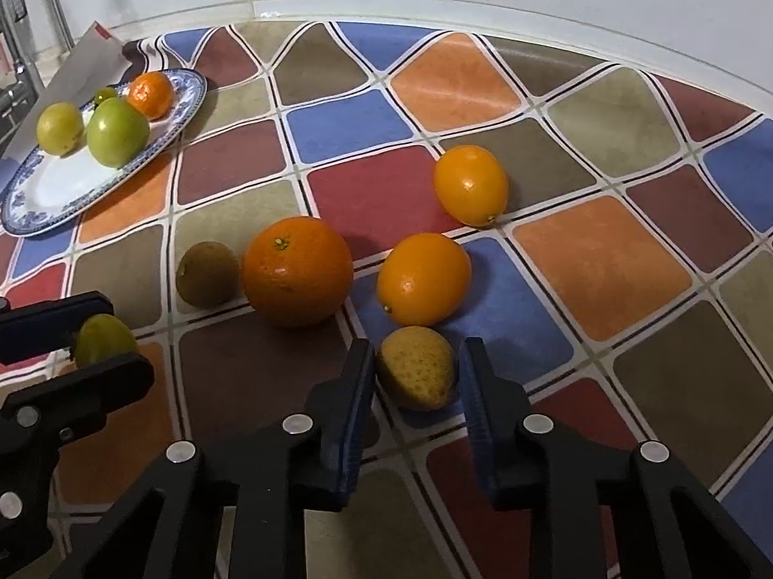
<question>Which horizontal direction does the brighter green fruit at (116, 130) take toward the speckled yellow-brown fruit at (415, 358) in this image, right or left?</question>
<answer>Right</answer>
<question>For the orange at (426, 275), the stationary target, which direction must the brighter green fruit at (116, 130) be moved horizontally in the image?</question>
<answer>Right</answer>
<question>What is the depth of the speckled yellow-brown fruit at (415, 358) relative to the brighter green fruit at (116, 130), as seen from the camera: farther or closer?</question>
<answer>Closer</answer>
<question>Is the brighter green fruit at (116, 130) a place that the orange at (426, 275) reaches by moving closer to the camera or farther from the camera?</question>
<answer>Farther</answer>
